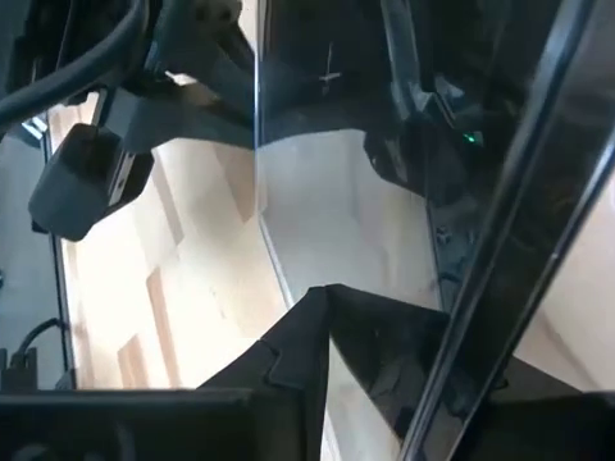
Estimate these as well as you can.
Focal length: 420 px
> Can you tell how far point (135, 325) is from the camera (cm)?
26.0
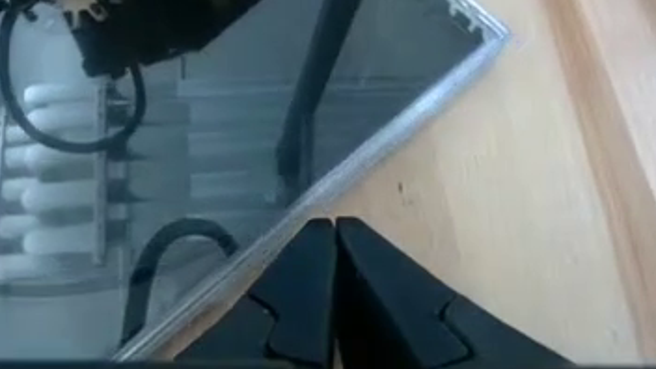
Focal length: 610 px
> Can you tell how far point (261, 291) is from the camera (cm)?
7.6
